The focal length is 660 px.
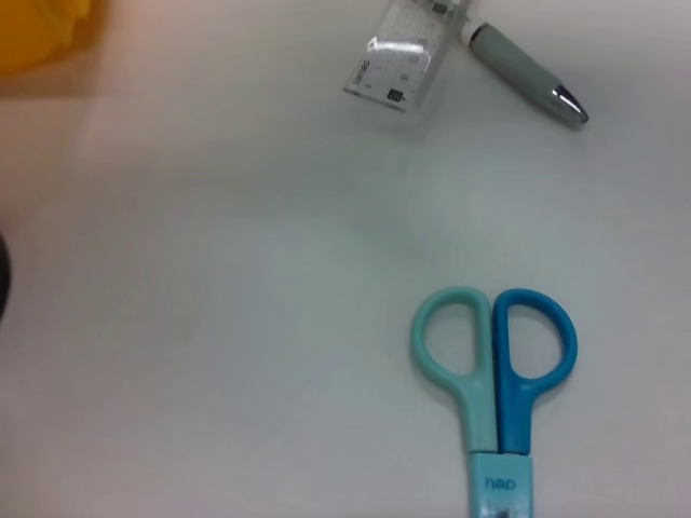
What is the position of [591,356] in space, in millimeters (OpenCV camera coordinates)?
(84, 31, 219)

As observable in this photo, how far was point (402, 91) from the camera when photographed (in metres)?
0.242

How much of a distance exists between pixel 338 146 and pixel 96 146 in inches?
3.82

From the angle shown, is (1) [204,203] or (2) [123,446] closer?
(2) [123,446]

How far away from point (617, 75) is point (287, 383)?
17.7cm

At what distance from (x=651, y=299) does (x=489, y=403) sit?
6.8 centimetres

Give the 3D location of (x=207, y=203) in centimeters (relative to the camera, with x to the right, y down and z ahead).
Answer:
(-5.0, -2.2, 25.1)

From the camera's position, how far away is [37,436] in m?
0.220

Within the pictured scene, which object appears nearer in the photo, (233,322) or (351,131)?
(233,322)

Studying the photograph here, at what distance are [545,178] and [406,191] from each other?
5.2cm

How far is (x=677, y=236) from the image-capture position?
9.21 inches

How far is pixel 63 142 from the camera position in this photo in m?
0.267

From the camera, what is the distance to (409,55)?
25.1cm

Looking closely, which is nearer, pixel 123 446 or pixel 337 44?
pixel 123 446

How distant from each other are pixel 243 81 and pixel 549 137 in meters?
0.125

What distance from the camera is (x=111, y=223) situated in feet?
0.822

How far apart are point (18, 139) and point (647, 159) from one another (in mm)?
245

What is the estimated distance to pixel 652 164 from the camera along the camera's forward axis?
24.6 centimetres

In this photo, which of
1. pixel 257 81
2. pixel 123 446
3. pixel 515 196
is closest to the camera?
pixel 123 446

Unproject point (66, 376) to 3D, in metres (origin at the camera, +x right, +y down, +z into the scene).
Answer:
(-0.093, 0.039, 0.228)

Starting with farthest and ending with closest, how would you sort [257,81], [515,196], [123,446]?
[257,81] > [515,196] > [123,446]

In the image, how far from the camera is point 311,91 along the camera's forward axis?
0.270m

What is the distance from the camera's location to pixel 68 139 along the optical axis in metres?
0.267
